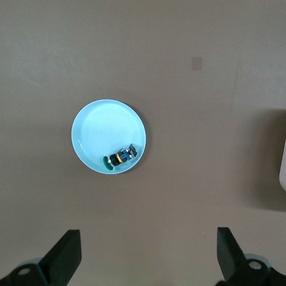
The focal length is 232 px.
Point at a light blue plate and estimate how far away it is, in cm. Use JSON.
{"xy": [97, 128], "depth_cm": 57.6}
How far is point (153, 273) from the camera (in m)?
0.651
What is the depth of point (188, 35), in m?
0.525
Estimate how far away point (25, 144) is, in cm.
60.0
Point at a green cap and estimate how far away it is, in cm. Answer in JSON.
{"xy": [121, 158], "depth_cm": 55.0}
